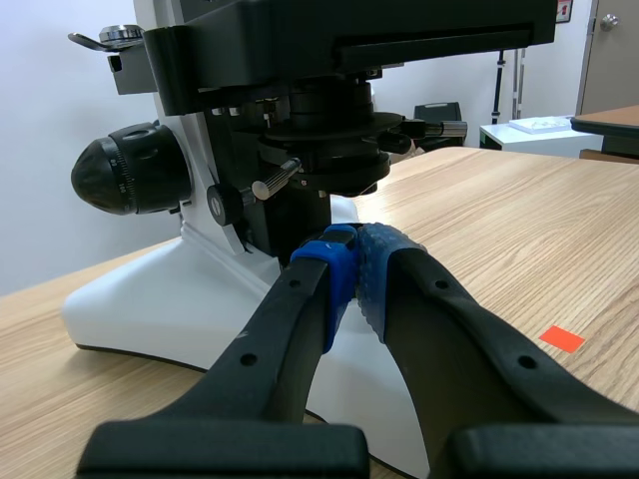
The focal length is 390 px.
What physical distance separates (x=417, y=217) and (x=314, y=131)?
32.1 centimetres

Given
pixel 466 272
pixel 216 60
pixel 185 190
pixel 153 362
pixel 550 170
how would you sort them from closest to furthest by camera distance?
pixel 216 60 → pixel 185 190 → pixel 153 362 → pixel 466 272 → pixel 550 170

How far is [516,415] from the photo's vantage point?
0.202 feet

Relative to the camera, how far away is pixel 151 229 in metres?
1.30

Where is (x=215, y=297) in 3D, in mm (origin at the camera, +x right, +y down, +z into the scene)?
(-62, 29, 226)

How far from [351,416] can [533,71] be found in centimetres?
275.6

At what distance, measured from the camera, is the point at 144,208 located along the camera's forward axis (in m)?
0.24

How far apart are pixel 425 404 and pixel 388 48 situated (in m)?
0.09

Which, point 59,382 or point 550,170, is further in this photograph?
point 550,170

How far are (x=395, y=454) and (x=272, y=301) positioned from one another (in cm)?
11.4

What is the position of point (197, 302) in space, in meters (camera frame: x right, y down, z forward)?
(-0.073, 0.033, 0.229)

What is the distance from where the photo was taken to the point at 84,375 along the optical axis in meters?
0.26

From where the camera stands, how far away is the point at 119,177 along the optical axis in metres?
0.22

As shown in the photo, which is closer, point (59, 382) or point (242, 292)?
point (242, 292)

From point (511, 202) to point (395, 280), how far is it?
41.3cm

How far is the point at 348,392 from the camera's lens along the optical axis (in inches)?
6.46

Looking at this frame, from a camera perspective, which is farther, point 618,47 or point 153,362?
point 618,47

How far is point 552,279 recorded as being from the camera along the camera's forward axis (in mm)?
304

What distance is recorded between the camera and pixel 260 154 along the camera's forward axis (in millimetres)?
179

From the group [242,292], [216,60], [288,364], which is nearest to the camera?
[288,364]

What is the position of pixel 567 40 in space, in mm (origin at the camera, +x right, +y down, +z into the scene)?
(1525, -1289, 2422)

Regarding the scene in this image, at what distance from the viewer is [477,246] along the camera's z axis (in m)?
0.37

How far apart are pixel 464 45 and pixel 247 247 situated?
0.16 meters
